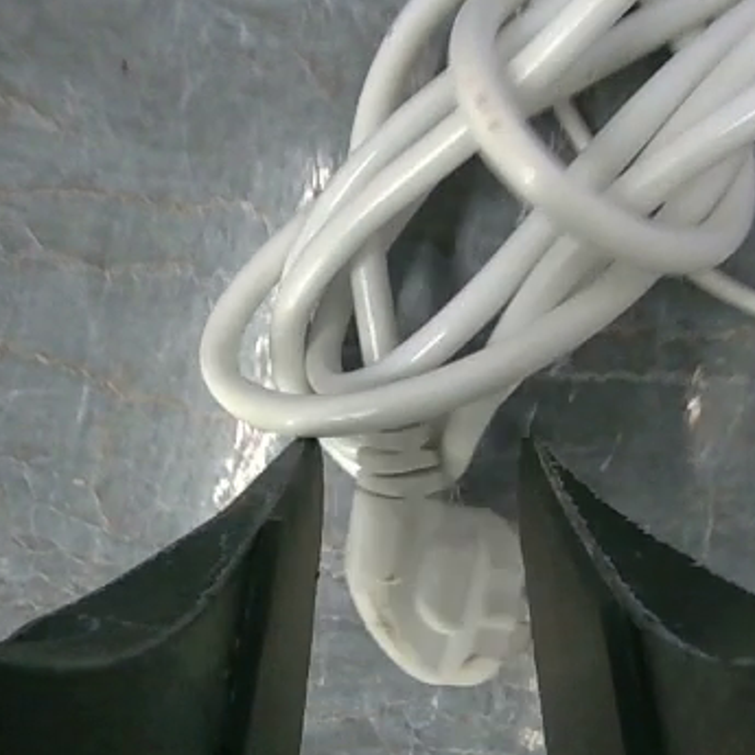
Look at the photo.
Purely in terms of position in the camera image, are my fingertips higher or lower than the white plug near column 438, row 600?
Higher

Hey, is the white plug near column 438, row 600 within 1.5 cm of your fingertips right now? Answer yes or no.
No

